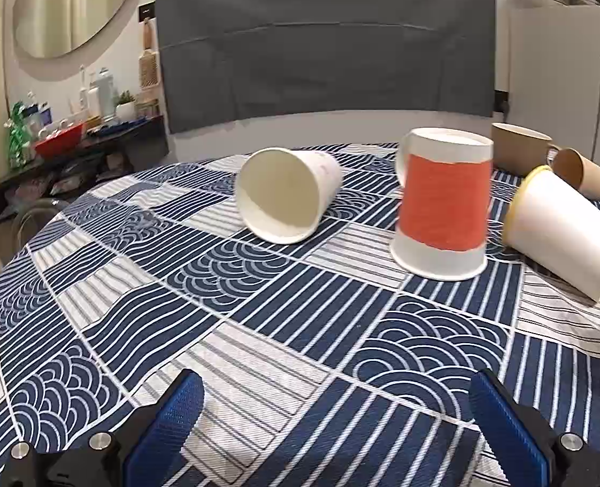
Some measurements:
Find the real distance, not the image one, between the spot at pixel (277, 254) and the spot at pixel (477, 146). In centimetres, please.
15.9 cm
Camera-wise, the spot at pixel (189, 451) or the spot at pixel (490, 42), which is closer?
the spot at pixel (189, 451)
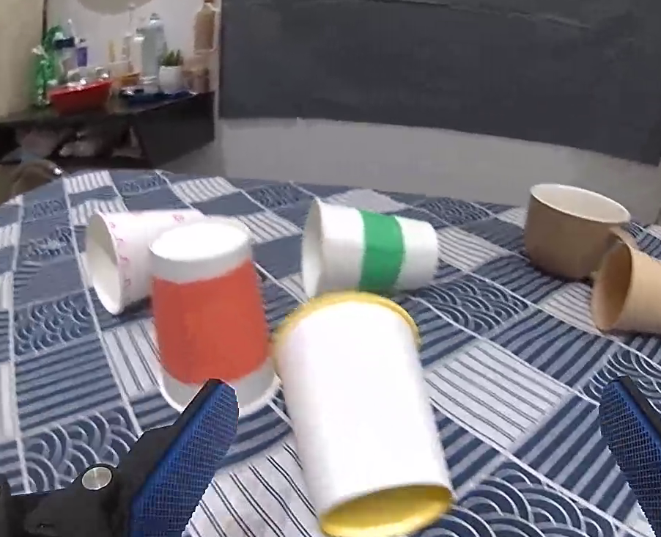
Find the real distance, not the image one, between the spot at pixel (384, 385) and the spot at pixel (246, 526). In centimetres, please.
8.9 cm
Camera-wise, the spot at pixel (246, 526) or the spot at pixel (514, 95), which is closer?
the spot at pixel (246, 526)
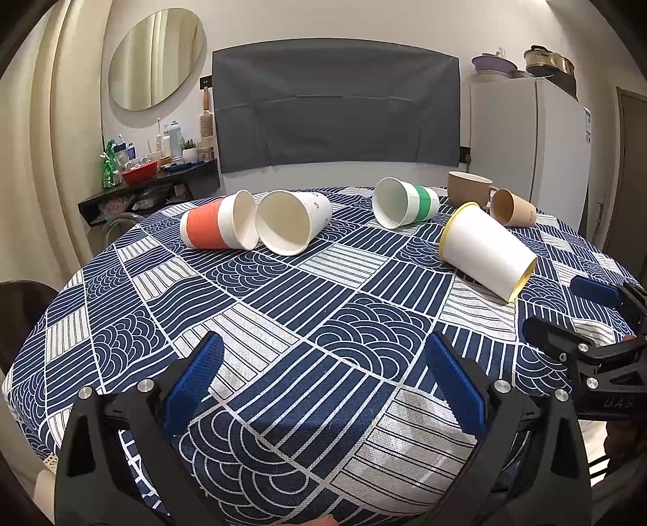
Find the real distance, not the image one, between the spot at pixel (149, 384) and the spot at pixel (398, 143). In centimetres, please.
119.5 cm
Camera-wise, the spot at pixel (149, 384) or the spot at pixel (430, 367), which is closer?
the spot at pixel (149, 384)
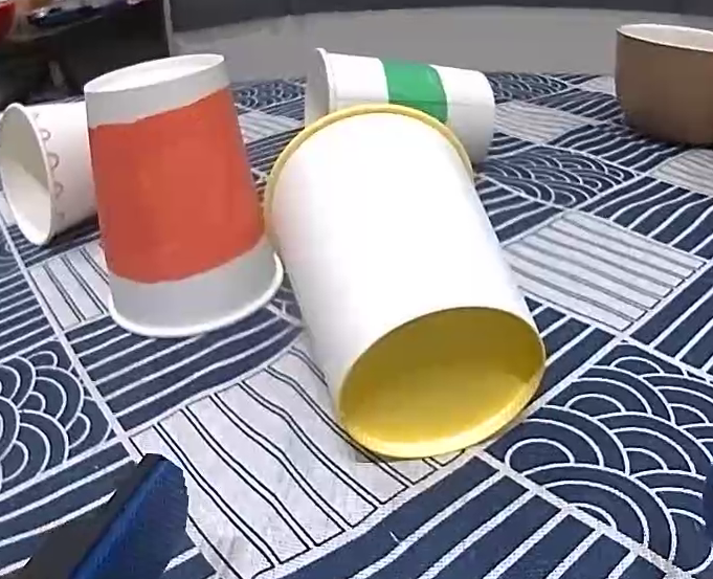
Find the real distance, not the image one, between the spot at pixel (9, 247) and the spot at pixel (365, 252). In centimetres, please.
25.0 cm
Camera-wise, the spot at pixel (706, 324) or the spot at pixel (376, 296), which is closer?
the spot at pixel (376, 296)
